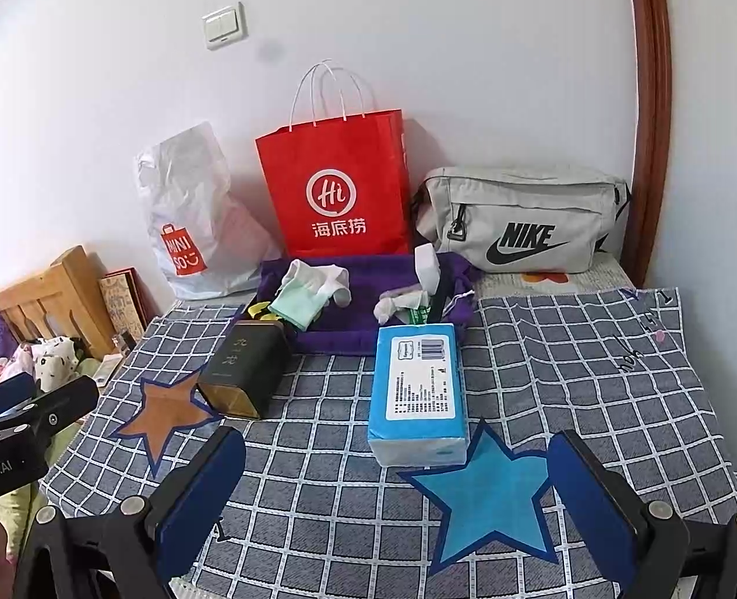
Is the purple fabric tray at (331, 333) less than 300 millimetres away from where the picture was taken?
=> No
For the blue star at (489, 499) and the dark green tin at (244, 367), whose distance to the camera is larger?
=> dark green tin
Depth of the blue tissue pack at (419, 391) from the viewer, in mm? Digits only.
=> 334
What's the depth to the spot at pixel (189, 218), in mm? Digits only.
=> 538
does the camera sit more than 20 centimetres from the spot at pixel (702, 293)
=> Yes
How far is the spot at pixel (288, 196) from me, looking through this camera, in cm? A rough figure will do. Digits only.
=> 59
